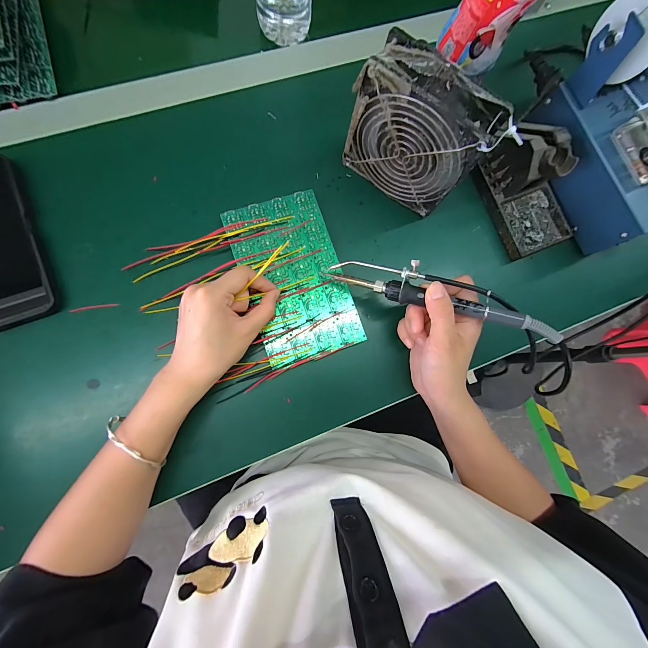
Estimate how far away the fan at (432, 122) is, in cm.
28.8
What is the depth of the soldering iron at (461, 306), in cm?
26.8
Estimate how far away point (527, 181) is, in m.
0.29
